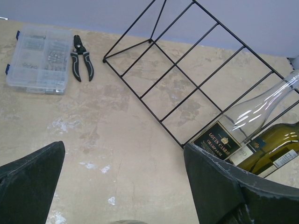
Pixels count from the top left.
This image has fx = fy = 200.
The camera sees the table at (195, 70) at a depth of 70.6 centimetres.
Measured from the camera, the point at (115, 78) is 58.9 centimetres away.
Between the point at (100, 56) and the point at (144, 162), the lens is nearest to the point at (144, 162).
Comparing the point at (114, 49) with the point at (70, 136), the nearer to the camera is the point at (70, 136).
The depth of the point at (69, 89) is 52.6 centimetres.
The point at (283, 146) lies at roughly 43.0 centimetres from the camera.
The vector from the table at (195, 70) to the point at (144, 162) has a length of 37.8 centimetres.
